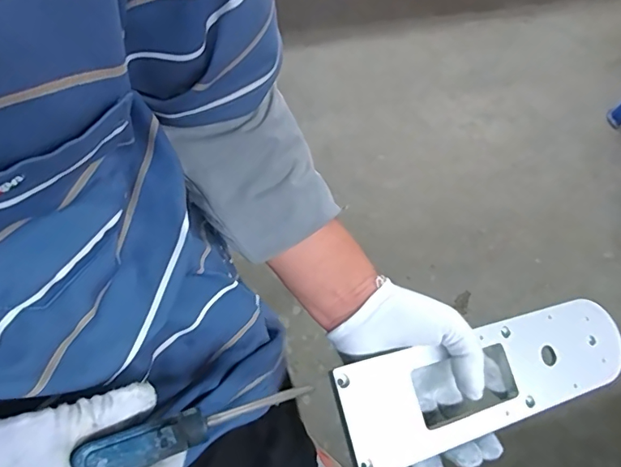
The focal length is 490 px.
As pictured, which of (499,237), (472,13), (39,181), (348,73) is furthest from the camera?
(472,13)

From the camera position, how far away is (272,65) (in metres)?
0.320

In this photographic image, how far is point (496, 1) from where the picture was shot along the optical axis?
1.570 meters

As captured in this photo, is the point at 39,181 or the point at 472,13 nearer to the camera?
the point at 39,181

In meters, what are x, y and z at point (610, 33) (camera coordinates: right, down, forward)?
(0.839, -0.556, 1.427)

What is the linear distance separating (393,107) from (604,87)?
566 mm

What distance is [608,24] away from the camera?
4.779 feet

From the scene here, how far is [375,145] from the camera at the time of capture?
1248 mm

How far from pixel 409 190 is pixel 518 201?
0.257m

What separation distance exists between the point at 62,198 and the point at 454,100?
123.3cm

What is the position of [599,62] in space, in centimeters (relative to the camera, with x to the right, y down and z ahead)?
(78.8, -46.3, 138.8)

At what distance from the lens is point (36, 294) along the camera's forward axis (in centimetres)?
24.6

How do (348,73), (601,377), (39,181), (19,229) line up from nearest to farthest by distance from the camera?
(39,181) < (19,229) < (601,377) < (348,73)

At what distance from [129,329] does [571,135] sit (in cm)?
130.5

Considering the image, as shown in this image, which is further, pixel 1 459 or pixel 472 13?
pixel 472 13

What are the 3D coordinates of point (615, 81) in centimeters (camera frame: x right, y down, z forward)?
(81.0, -40.1, 134.9)

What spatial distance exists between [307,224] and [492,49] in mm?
1335

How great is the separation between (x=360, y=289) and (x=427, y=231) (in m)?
0.789

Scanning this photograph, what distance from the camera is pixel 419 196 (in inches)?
45.97

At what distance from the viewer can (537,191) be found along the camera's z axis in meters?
1.198

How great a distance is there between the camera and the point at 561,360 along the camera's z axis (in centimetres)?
43.1

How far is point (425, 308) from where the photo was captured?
37.8 centimetres

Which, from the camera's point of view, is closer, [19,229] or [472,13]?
[19,229]
